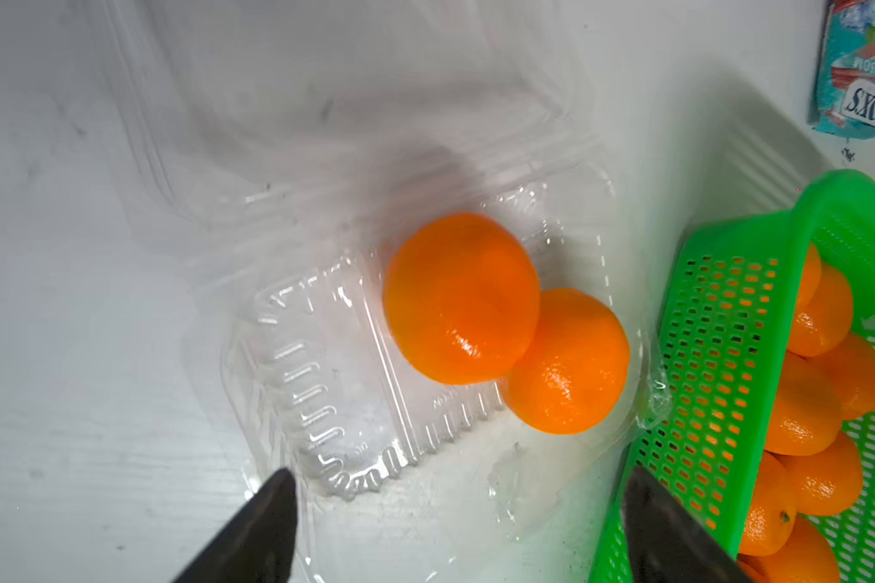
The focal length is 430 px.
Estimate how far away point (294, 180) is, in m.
0.205
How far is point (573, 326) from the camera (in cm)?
21.7
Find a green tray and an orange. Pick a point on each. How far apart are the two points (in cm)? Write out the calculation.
Green tray: pixel (737, 273), depth ≈ 27.7 cm
Orange: pixel (462, 278), depth ≈ 18.1 cm
Gap in the image plane ≈ 17.6 cm
Depth gap = 27.7 − 18.1 = 9.6 cm
Total distance = √(gap in the image plane² + depth gap²) = √(17.6² + 9.6²) = 20.0 cm
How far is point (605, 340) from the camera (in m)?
0.222
